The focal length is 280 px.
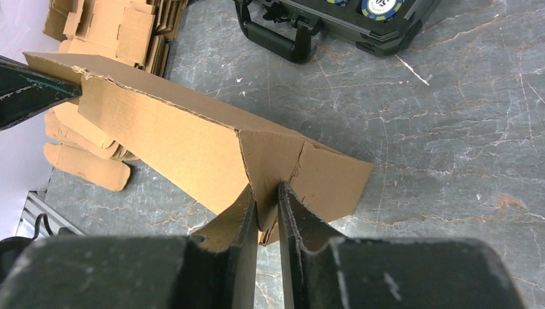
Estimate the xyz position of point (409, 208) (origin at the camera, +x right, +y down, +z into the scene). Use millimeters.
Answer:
(143, 54, 285)

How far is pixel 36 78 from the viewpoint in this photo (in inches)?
9.76

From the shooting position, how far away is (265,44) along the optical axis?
38.8 centimetres

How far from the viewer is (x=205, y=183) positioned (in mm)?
177

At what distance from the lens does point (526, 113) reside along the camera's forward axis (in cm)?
25.0

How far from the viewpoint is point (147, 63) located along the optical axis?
49.4 centimetres

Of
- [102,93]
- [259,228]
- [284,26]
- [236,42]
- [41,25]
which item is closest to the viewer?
[259,228]

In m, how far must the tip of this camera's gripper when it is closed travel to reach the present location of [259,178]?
0.024

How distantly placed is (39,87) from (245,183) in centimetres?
23.1

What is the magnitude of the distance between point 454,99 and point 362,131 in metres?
0.095

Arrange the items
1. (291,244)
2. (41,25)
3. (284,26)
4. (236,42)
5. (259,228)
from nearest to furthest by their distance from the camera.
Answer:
1. (291,244)
2. (259,228)
3. (284,26)
4. (236,42)
5. (41,25)

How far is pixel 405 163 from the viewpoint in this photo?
294mm

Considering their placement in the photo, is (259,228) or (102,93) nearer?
(259,228)

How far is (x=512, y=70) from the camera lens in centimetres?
26.0

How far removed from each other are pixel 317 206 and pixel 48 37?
0.802 meters

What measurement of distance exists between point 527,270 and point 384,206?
123 mm

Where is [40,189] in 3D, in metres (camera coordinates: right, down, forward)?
(-0.600, 0.089, 0.714)

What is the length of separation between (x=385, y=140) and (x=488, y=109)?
0.096 metres

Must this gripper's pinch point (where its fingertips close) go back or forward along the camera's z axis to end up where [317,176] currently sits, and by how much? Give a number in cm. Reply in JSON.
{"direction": "forward", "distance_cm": 3.4}

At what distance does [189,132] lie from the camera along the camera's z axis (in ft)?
0.601

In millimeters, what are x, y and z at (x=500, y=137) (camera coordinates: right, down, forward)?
(214, -17, 257)

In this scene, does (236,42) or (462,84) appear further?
(236,42)

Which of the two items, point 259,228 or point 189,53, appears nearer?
point 259,228

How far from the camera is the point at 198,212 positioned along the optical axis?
0.423m

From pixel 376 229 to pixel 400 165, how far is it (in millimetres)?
74

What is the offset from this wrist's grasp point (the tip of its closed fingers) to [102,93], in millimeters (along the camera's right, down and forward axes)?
(-152, -73, 101)

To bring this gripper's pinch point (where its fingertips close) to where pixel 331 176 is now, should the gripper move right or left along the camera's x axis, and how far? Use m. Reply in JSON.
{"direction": "right", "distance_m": 0.047}
